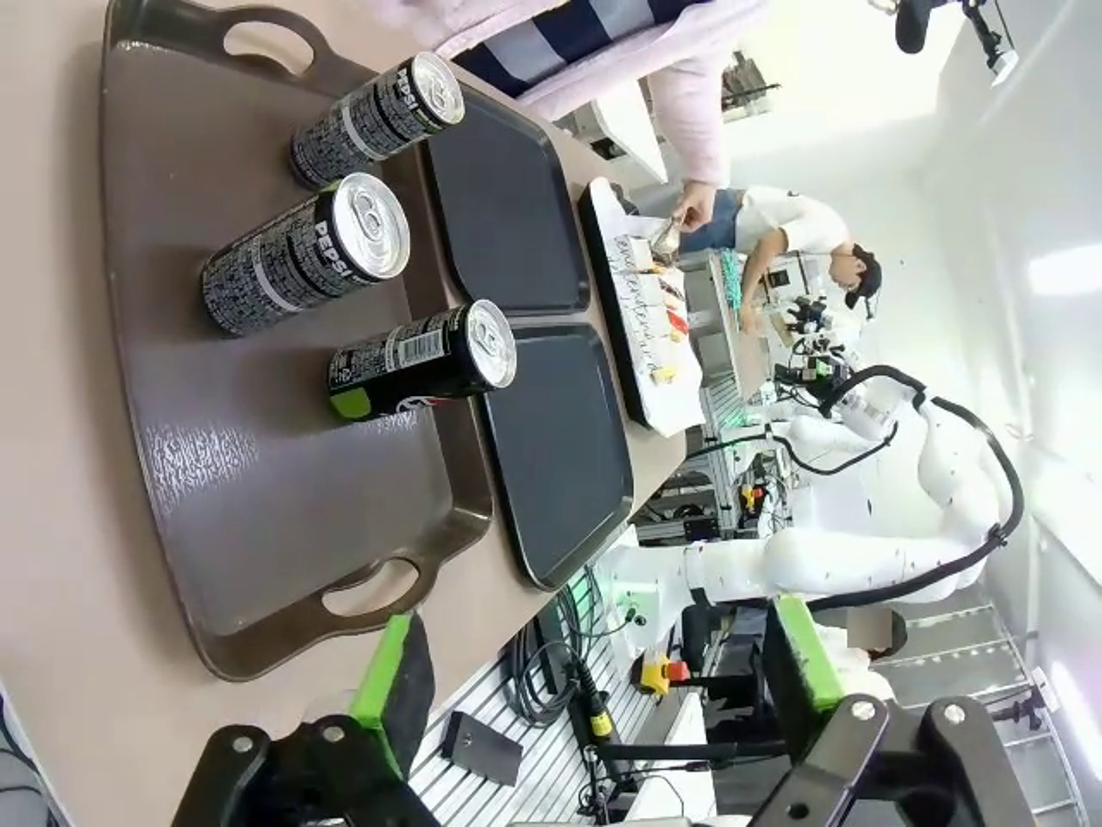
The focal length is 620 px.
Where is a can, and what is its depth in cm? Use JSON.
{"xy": [457, 354], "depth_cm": 32.7}
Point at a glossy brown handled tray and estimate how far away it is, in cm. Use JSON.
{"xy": [281, 503], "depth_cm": 33.4}
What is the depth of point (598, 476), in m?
0.78
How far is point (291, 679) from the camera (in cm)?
31.6
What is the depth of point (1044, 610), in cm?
278.8
